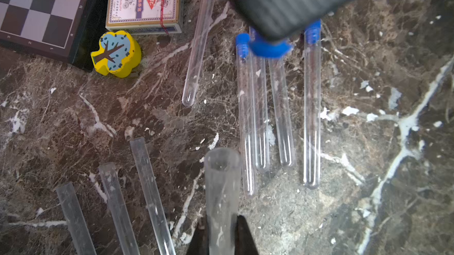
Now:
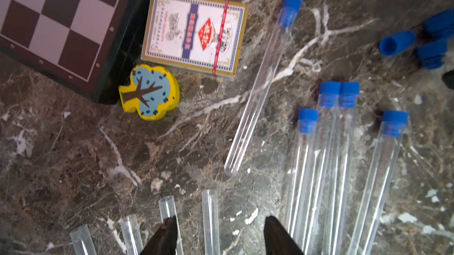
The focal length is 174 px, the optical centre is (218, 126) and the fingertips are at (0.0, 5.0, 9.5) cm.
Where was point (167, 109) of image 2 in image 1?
[130, 62]
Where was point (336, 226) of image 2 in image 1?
[288, 132]
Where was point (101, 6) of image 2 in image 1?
out of view
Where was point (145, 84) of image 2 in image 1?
[111, 46]
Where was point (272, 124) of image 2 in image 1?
[218, 58]
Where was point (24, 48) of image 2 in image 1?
[17, 36]
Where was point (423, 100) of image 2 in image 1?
[334, 12]
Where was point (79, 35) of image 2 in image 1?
[57, 17]
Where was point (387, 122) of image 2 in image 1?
[306, 31]
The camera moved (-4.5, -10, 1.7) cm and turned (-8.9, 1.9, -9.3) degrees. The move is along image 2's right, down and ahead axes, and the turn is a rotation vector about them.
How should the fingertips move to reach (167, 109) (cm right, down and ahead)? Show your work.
In image 1: (130, 62)
Lens distortion: small
Corrected for the turn = (130, 62) rotated by (8.9, -1.9, 9.3) degrees = (130, 12)
Shift in y = 12 - 109 = -97 px
Pixels from centre = 12 - 126 = -114 px
Depth = (focal length * move down - pixels from centre * move ahead) / shift = (174 * (-10) - (-114) * 1.7) / (-97) = (-1740 - (-193.8)) / (-97) = -1546.2 / (-97) = 15.9 cm
Right of the camera = (x - centre x) * depth / focal length = (167 - 218) * 15.9 / 174 = -4.7 cm
Down from the camera = (y - centre y) * depth / focal length = (109 - 126) * 15.9 / 174 = -1.6 cm
From the fingertips = (right, down, depth) - fingertips = (-4.7, -1.6, 15.9) - (0.0, 5.0, 9.5) = (-4.7, -6.6, 6.4) cm
Between the fingers? no
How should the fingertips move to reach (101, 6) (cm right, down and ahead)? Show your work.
In image 1: out of view, so can't triangulate
Depth ≈ 15.0 cm
Right of the camera ≈ -10.1 cm
Down from the camera ≈ -9.8 cm
From the fingertips = (right, down, depth) - fingertips = (-10.1, -9.8, 15.0) - (0.0, 5.0, 9.5) = (-10.1, -14.8, 5.5) cm
Between the fingers? no
